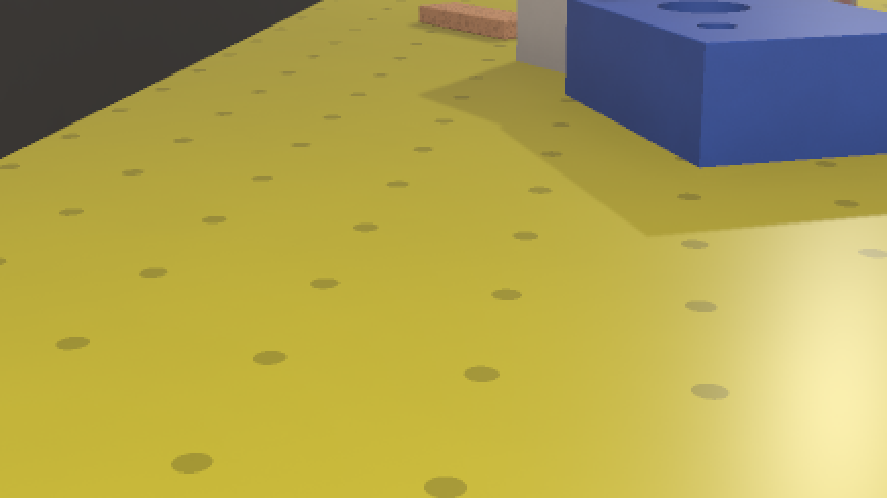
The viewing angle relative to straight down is 71°.
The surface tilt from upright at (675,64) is 0°.
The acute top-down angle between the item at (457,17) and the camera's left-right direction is 55°.
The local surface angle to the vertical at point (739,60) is 0°.
